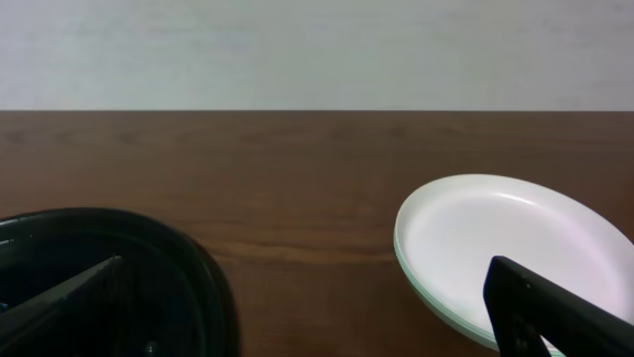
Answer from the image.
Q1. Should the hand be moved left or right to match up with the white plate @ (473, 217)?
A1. right

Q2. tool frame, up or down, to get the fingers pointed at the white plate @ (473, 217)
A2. down

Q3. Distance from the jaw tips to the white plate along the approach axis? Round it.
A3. about 23 cm

